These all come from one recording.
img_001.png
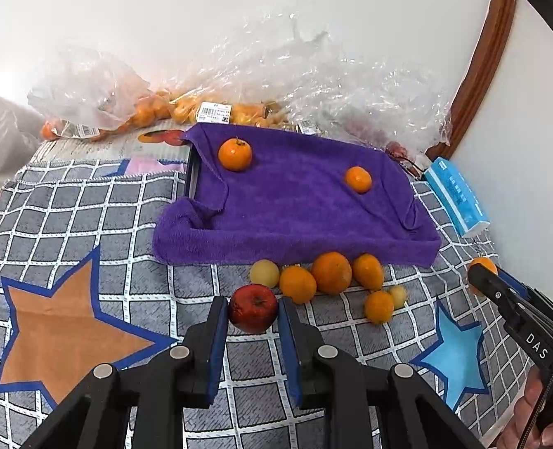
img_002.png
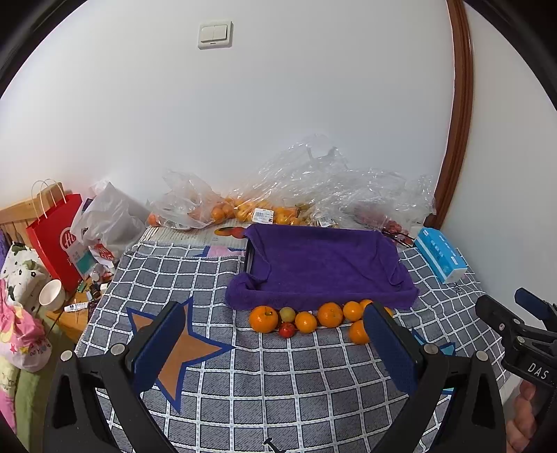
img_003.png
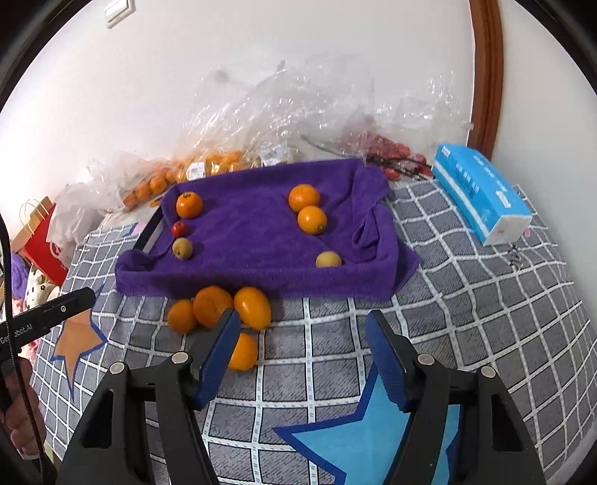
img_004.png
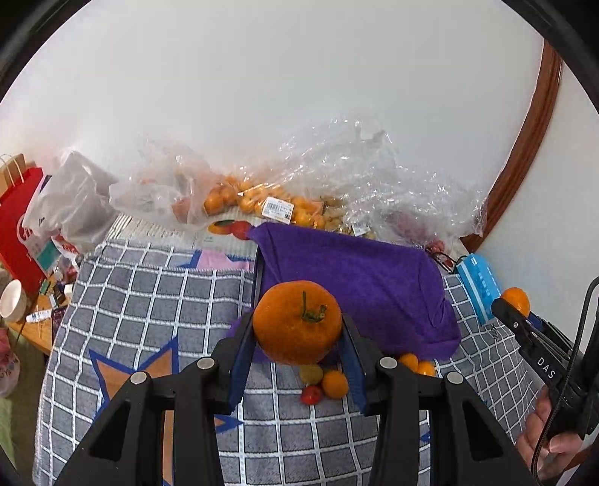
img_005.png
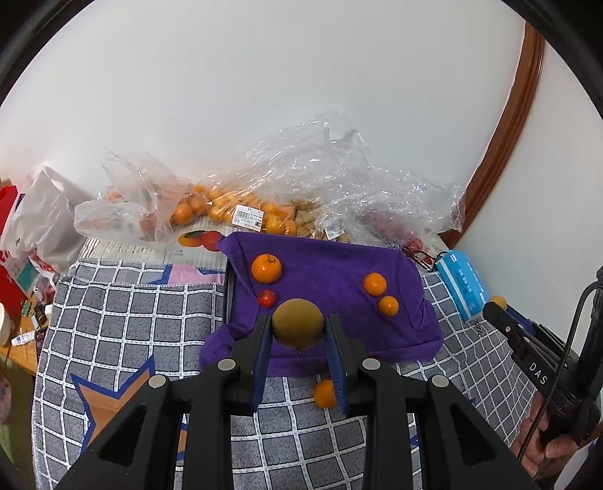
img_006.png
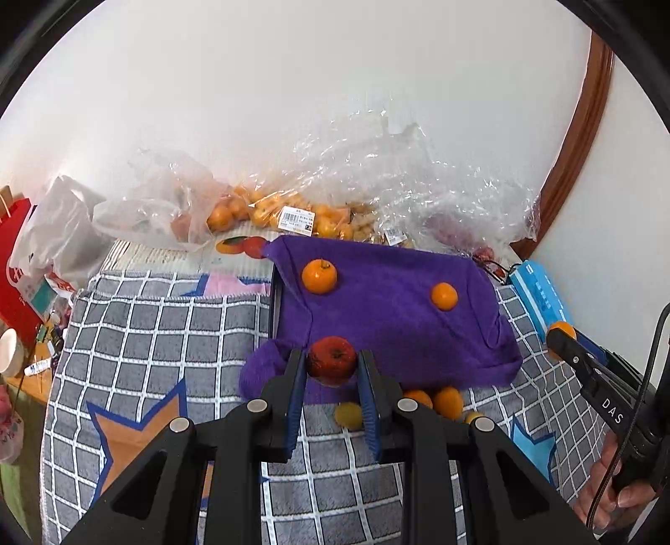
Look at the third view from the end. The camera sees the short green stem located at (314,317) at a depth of 9.5 centimeters.
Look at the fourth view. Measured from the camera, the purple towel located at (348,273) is 37.7 centimeters away.
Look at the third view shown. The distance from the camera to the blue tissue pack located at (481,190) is 20.4 centimeters.
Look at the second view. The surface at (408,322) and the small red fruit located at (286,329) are 22.7 centimeters apart.
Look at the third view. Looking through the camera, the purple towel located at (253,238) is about 27.9 centimeters away.
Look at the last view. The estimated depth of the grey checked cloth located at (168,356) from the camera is 23.2 centimeters.
